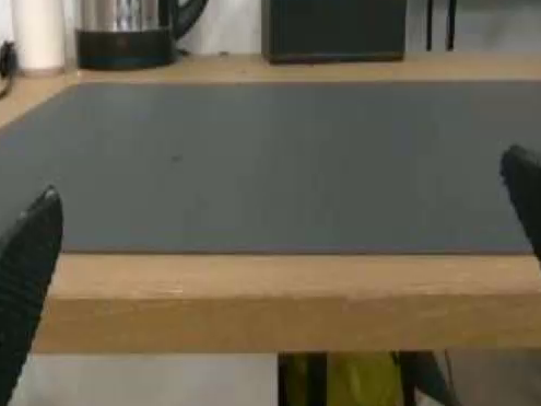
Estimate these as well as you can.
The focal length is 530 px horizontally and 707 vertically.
the mat at (322, 164) depth	35.5 centimeters
farther from lens, pixel (528, 292) or pixel (240, 30)	Pixel (240, 30)
camera range to pixel (126, 379)	101.7 centimeters
depth reading for pixel (496, 296)	21.7 centimeters
pixel (413, 390) depth	142.4 centimeters
estimated depth of pixel (525, 312)	21.9 centimeters
